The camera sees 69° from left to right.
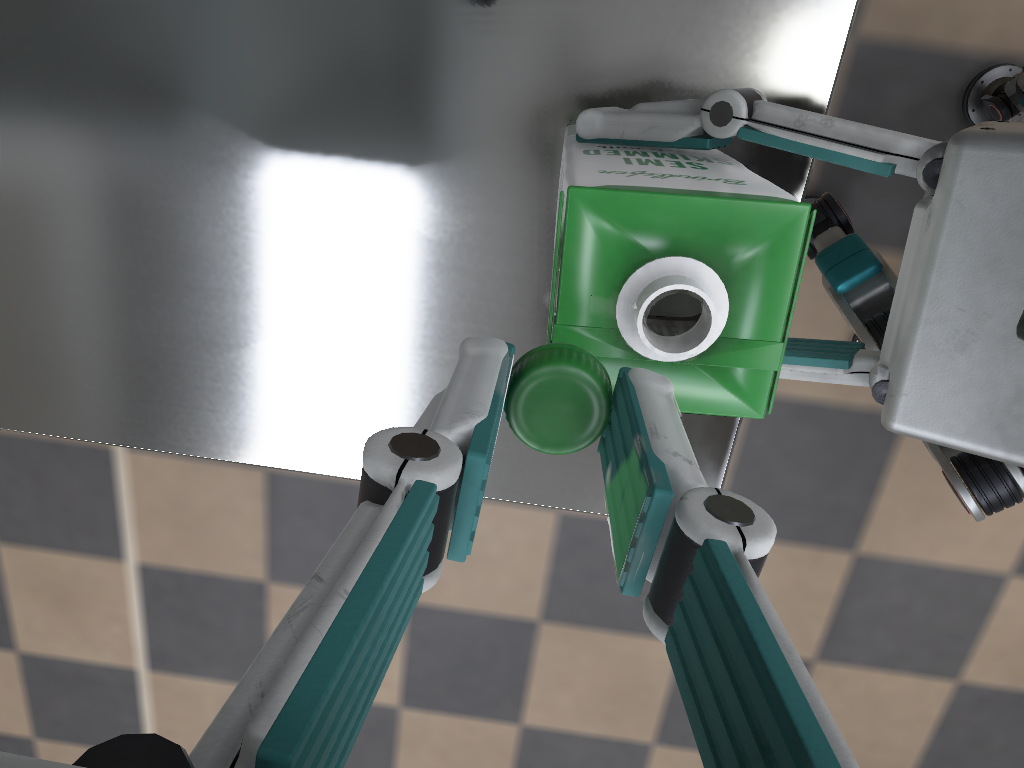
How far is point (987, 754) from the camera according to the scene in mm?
1692

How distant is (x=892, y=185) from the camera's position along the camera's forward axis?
1.214m

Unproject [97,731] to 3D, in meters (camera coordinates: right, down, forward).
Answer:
(-1.033, 0.866, 1.852)

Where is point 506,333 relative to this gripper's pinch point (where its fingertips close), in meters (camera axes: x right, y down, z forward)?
(-0.014, -0.042, 0.285)

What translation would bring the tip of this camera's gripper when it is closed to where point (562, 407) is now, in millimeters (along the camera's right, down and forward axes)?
(2, -5, 8)

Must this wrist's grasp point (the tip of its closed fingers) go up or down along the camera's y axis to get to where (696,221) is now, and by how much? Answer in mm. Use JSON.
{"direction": "up", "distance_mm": 55}

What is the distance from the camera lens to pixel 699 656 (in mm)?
114

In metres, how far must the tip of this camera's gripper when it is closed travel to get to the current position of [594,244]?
0.063

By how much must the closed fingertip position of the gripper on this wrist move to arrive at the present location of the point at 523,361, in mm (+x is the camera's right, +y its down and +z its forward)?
(-8, -16, 11)

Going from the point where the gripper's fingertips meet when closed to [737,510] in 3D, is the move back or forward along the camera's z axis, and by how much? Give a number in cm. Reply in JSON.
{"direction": "back", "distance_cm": 4.4}

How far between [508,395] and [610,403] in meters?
0.025

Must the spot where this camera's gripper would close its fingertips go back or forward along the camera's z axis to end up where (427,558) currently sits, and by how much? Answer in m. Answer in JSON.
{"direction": "back", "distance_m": 0.048}

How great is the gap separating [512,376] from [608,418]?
25 millimetres

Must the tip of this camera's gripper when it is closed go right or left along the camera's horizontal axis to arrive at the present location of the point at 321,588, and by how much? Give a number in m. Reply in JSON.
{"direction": "left", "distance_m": 0.036}

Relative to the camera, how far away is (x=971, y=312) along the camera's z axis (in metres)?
0.224

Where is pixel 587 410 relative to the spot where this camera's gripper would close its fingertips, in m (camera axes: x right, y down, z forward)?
(0.008, -0.004, 0.008)

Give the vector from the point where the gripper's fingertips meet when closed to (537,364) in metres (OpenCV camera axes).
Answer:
(-0.004, -0.015, 0.004)

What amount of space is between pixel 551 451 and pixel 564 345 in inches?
1.04

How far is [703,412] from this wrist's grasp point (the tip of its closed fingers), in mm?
73

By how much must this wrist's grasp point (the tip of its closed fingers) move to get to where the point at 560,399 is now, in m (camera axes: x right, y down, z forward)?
(0.001, -0.007, 0.007)
